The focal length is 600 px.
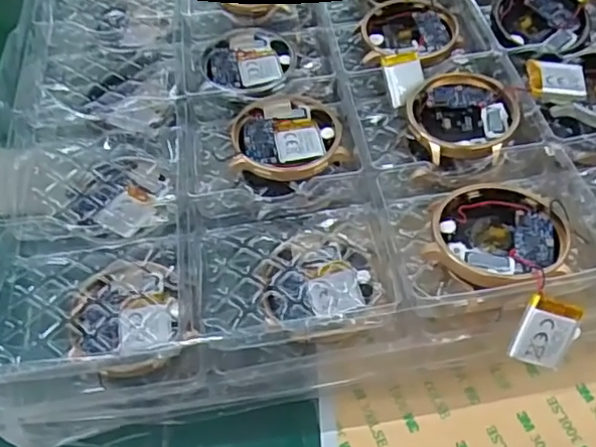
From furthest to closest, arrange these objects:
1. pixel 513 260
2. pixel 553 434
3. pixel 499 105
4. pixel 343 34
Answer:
1. pixel 343 34
2. pixel 499 105
3. pixel 553 434
4. pixel 513 260

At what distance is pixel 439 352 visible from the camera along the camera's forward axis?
0.23 meters

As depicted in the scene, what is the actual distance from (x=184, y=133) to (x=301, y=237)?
0.244 ft

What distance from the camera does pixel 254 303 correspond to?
203 millimetres

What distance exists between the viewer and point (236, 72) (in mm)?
278

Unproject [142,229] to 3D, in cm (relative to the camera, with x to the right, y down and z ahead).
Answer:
(-6.4, 0.2, 24.8)

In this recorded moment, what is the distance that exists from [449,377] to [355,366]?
36 mm

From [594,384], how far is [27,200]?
231 millimetres

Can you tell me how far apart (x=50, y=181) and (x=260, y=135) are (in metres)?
0.09

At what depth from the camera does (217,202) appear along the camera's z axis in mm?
236

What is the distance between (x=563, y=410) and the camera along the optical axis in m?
0.22

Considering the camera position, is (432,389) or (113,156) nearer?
(432,389)

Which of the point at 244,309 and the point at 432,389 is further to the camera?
the point at 432,389

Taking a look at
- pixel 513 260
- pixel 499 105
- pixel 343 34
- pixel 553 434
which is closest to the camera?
pixel 513 260

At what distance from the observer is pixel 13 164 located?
247 millimetres

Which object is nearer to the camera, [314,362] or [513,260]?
[513,260]

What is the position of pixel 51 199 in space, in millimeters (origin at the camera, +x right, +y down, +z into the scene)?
(-98, -9, 241)

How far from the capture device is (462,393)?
0.744 ft

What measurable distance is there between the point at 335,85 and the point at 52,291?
14.9 centimetres

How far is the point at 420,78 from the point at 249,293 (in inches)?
4.85

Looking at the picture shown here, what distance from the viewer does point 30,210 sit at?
23.6 centimetres

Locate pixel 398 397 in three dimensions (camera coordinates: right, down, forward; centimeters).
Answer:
(3.8, 6.6, 22.7)

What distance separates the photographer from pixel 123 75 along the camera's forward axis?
0.29 metres
